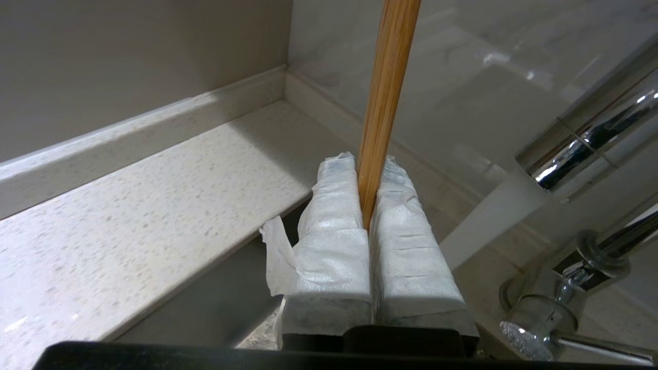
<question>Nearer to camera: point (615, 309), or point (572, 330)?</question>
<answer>Point (572, 330).</answer>
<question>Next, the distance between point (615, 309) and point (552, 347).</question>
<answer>14.2 cm.</answer>
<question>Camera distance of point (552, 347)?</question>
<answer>26.1 cm.</answer>
